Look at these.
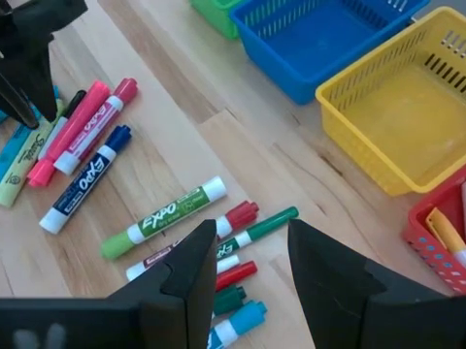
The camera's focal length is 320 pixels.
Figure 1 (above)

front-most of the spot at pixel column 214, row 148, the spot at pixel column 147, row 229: the spot at pixel column 147, row 229
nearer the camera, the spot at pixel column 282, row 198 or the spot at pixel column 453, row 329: the spot at pixel column 453, row 329
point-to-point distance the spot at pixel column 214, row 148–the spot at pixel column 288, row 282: 14.0 centimeters
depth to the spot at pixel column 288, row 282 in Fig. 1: 25.8 centimeters
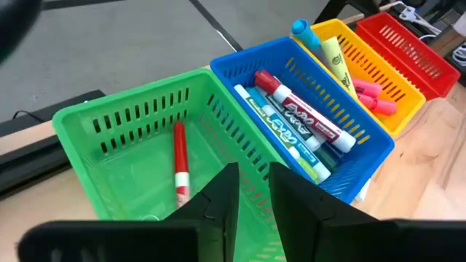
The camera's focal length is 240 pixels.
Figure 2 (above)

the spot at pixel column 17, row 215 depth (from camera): 15.0 centimeters
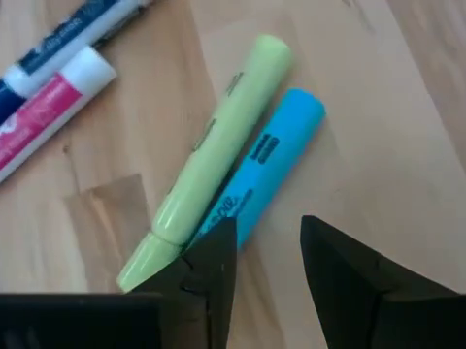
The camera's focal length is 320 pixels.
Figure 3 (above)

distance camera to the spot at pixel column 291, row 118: 12.1 centimeters
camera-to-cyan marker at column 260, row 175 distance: 11.9 centimeters
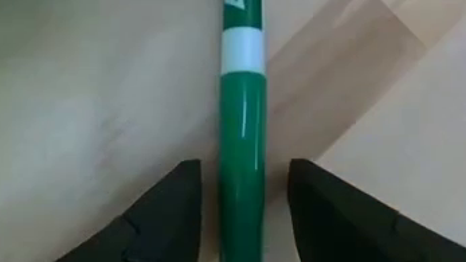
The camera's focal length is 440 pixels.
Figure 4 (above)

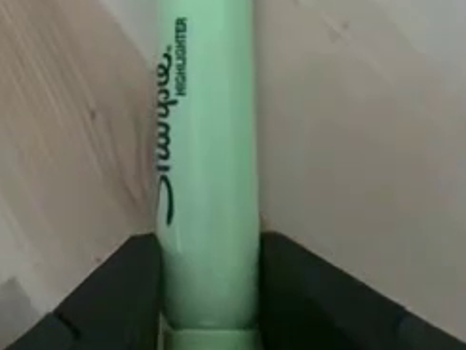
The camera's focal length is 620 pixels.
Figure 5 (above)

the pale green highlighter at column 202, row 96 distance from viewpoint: 9.9 centimeters
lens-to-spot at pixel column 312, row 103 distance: 11.1 centimeters
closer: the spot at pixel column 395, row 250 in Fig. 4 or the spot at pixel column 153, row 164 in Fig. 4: the spot at pixel column 395, row 250 in Fig. 4
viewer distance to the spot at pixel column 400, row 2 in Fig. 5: 11.6 centimeters
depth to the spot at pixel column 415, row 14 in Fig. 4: 12.4 centimeters
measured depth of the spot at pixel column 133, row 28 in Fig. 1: 38.2 centimeters
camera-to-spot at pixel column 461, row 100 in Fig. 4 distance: 12.3 centimeters
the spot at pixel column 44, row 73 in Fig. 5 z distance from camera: 10.9 centimeters
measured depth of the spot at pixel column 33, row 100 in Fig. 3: 14.6 centimeters
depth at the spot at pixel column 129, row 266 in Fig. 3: 12.4 centimeters
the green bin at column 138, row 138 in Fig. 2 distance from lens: 19.3 centimeters
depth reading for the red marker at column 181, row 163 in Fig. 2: 18.9 centimeters
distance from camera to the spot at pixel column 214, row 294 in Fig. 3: 6.5 centimeters
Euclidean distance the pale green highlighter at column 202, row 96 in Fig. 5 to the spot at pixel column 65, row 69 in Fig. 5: 2.8 centimeters
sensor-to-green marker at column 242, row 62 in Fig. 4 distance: 10.4 centimeters
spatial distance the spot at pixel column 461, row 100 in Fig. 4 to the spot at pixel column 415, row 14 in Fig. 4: 2.7 centimeters
